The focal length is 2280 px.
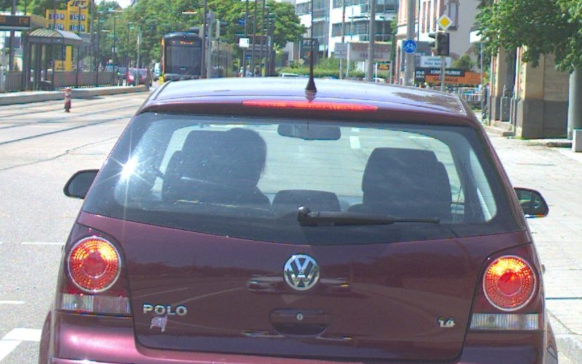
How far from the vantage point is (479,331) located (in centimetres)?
679

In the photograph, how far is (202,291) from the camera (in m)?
6.77

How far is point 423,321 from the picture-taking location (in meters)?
6.74

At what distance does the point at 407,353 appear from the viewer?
22.1 feet

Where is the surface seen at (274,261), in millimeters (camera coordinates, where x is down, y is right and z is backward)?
(235, -48, -6787)

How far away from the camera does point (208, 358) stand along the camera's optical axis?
22.3ft

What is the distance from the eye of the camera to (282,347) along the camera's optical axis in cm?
677

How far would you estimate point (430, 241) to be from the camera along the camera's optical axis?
22.3 ft

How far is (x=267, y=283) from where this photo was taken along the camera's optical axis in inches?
266

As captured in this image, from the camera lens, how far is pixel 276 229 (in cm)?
686

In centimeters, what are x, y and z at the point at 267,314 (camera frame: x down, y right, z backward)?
(39, -7, -674)

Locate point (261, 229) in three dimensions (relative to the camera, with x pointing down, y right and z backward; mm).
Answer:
(143, -89, -6914)
